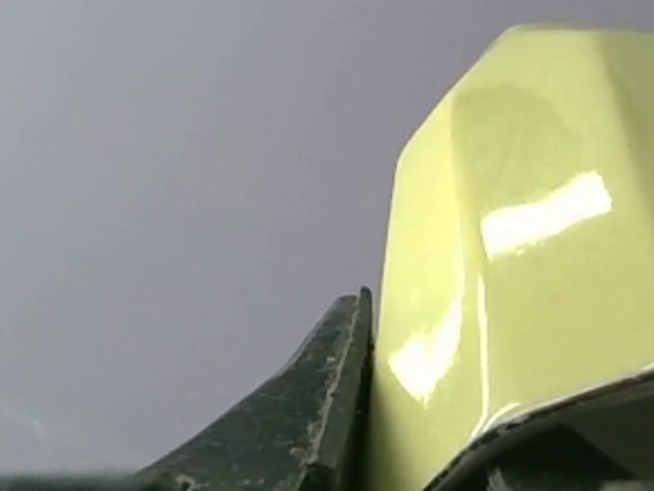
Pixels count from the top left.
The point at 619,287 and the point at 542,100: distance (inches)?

About 1.8 in

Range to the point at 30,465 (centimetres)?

About 59.3 cm

